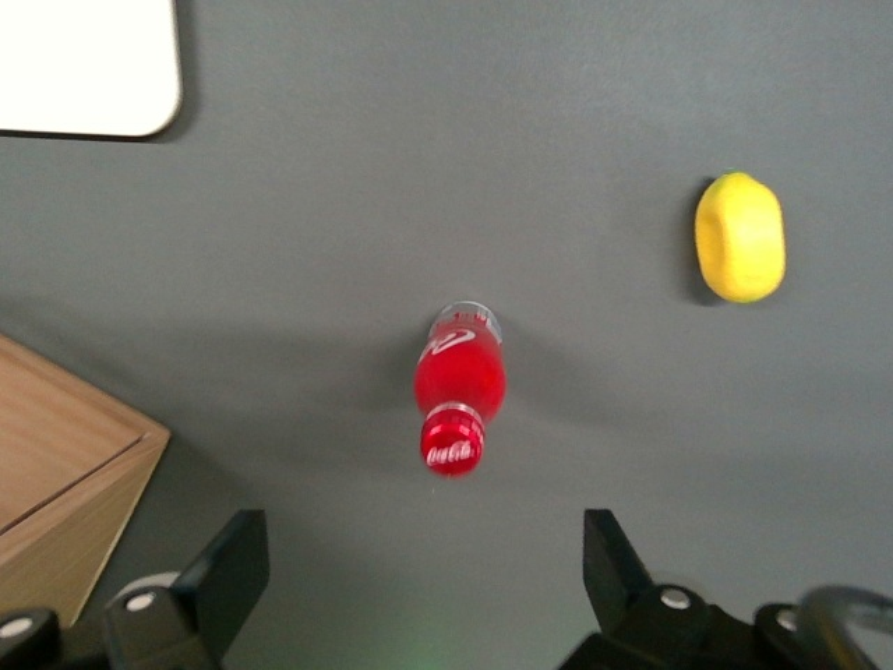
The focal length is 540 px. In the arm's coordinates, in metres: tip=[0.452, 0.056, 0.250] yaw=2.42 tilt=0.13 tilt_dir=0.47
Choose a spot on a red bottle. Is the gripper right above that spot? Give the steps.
Red bottle: at (461, 373)
Where the gripper would land: (441, 404)
Offset right in the picture ≈ 0.007 m
Offset up in the picture ≈ 0.004 m
Picture right, in the arm's axes = (cos(yaw), sin(yaw)) = (cos(2.42), sin(2.42)) = (-0.751, 0.661)
Picture up, in the arm's axes = (-sin(yaw), cos(yaw)) = (-0.661, -0.751)
Move = offset right * picture right + offset up * picture up = 0.007 * (-0.751, 0.661) + 0.004 * (-0.661, -0.751) = (-0.008, 0.002) m
New position = tip + move = (0.452, 0.056) + (-0.008, 0.002) = (0.444, 0.058) m
Distance to move = sqrt((-0.008)^2 + 0.002^2) = 0.008 m
Lined up (within 0.02 m)? 0.008 < 0.02, so yes
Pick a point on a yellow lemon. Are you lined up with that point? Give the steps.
Yellow lemon: at (740, 226)
Where the gripper would land: (441, 404)
Offset right in the picture ≈ 0.179 m
Offset up in the picture ≈ 0.069 m
Picture right, in the arm's axes = (cos(yaw), sin(yaw)) = (cos(2.42), sin(2.42)) = (-0.751, 0.661)
Picture up, in the arm's axes = (-sin(yaw), cos(yaw)) = (-0.661, -0.751)
Move = offset right * picture right + offset up * picture up = 0.179 * (-0.751, 0.661) + 0.069 * (-0.661, -0.751) = (-0.180, 0.067) m
New position = tip + move = (0.452, 0.056) + (-0.180, 0.067) = (0.272, 0.123) m
Distance to move = sqrt((-0.180)^2 + 0.067^2) = 0.192 m
Lined up (within 0.02 m)? 0.192 >= 0.02, so no
